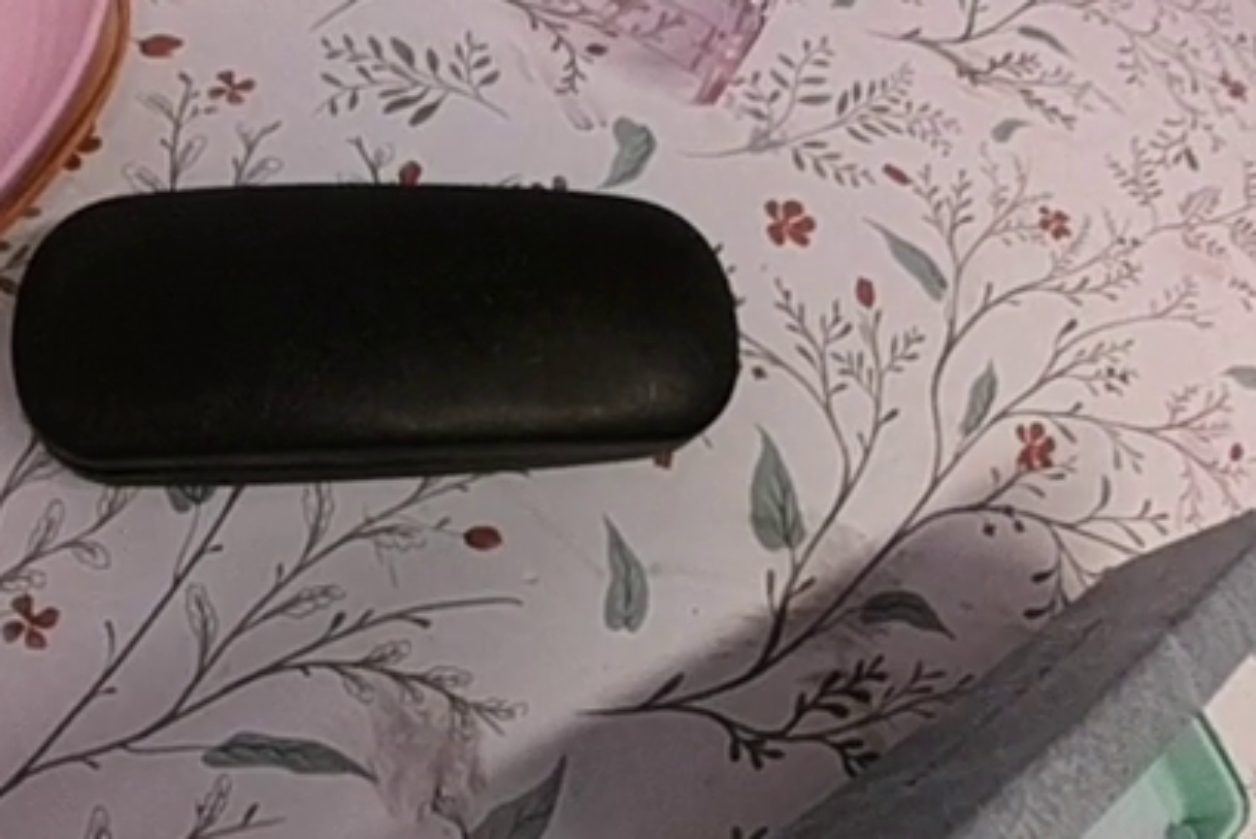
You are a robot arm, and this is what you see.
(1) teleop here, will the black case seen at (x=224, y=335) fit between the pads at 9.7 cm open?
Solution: Yes
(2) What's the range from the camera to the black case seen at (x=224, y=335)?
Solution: 20.0 cm
